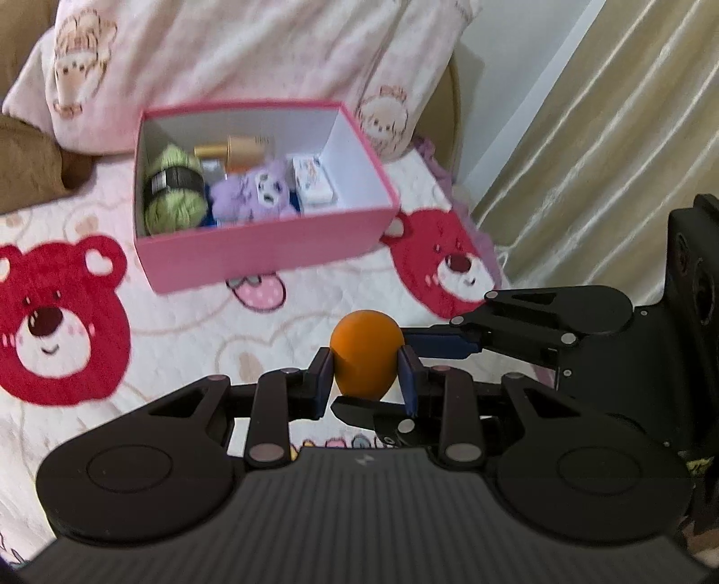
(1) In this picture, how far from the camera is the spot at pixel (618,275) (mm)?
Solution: 591
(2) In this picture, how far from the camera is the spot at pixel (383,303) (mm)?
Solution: 432
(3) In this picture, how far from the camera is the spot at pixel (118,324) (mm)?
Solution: 293
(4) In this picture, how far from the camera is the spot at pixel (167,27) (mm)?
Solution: 269
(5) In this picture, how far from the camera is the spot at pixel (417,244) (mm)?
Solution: 497
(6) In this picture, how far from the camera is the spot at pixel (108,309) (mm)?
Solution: 294
